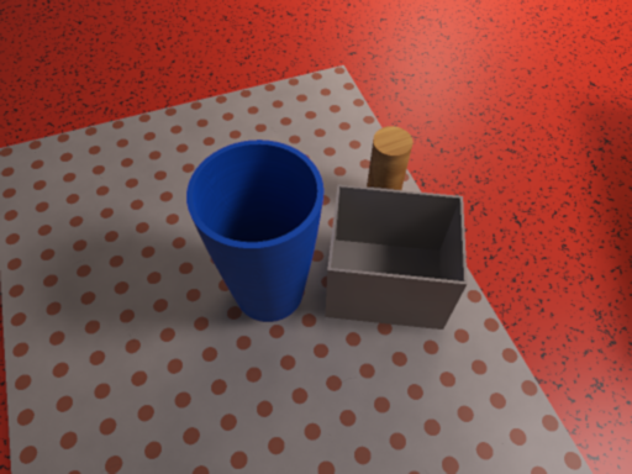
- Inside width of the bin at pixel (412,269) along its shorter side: 7.3 cm
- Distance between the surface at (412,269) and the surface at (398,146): 10.7 cm
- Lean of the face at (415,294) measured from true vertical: 0°
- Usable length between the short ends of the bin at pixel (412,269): 9.3 cm
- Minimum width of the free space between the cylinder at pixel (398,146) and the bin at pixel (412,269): 3.1 cm
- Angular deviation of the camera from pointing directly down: 33°
